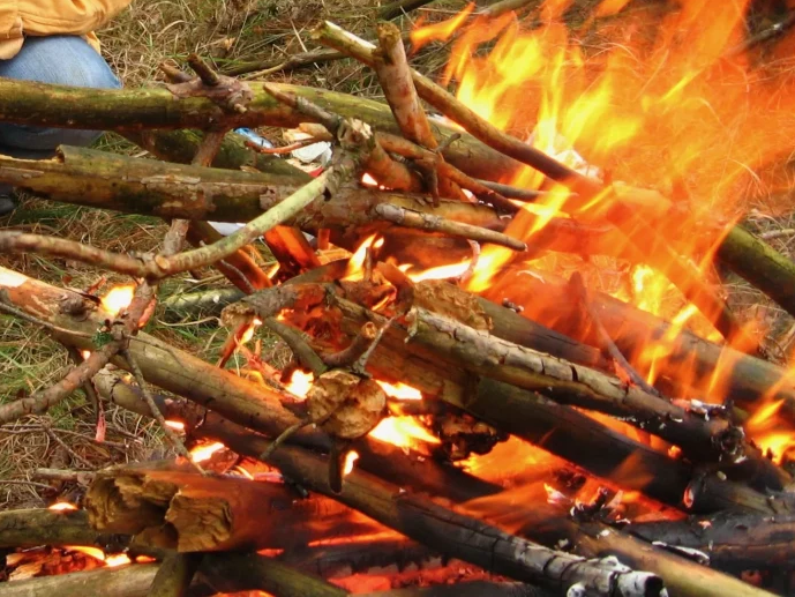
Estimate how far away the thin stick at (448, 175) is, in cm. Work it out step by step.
Endpoints: (387, 134), (502, 212)
Physical span ≈ 27.2 cm
Span in pixels = √((502 - 387)² + (212 - 134)²) = 139 px
Focal length ≈ 1100 px
Distance from the camera = focal length · physical span / span in pixels = 1100 · 27.2 / 139 = 215.3 cm
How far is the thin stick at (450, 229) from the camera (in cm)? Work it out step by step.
Endpoints: (373, 209), (527, 248)
Physical span ≈ 27.9 cm
Span in pixels = √((527 - 373)² + (248 - 209)²) = 159 px
Distance from the camera = focal length · physical span / span in pixels = 1100 · 27.9 / 159 = 193.0 cm
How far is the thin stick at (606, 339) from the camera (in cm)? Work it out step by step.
Endpoints: (570, 277), (647, 392)
Physical span ≈ 27.8 cm
Span in pixels = √((647 - 570)² + (392 - 277)²) = 138 px
Distance from the camera = focal length · physical span / span in pixels = 1100 · 27.8 / 138 = 221.6 cm
